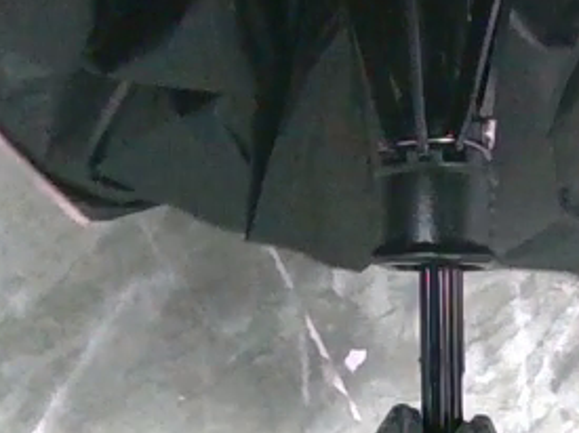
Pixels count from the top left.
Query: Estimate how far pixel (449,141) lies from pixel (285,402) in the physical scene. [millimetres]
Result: 220 millimetres
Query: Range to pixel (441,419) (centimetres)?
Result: 12.9 centimetres
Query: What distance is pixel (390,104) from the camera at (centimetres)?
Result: 12.1 centimetres
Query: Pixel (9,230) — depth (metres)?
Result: 0.325 metres
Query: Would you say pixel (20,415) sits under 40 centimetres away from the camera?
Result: yes
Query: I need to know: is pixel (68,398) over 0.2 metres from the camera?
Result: yes
